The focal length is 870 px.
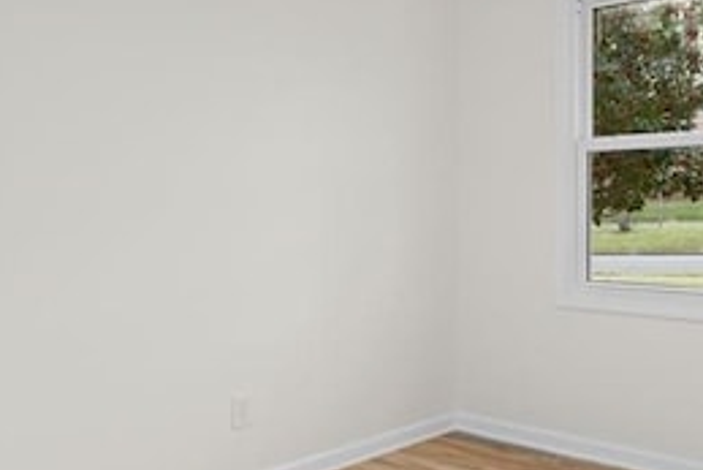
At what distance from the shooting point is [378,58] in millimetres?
4019

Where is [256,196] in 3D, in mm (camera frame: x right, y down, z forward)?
(-361, -157, 3591)

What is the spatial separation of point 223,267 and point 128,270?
39 centimetres

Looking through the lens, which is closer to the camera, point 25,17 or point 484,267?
point 25,17

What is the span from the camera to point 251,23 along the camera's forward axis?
3.53m

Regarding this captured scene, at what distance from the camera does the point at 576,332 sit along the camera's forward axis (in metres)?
3.91

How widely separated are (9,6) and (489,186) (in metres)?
2.28

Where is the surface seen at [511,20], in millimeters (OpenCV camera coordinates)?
(792, -1053, 4143)

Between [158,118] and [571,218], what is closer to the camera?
[158,118]

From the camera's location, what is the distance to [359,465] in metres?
3.94

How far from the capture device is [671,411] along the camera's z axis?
11.7 feet

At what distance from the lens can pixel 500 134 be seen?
4.22 m

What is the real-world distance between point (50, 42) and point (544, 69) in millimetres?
2139

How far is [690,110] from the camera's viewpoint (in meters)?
3.59

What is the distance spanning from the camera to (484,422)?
14.2 feet

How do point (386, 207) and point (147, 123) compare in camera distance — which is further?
point (386, 207)

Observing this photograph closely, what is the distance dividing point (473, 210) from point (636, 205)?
34.6 inches

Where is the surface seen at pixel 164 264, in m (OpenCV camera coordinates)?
(-0.66, 0.10, 3.32)

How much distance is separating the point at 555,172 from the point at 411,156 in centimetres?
70

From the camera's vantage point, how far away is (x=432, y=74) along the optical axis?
168 inches

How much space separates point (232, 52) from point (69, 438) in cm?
151

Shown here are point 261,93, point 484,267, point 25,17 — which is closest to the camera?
point 25,17

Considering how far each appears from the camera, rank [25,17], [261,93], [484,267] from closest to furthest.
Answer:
1. [25,17]
2. [261,93]
3. [484,267]
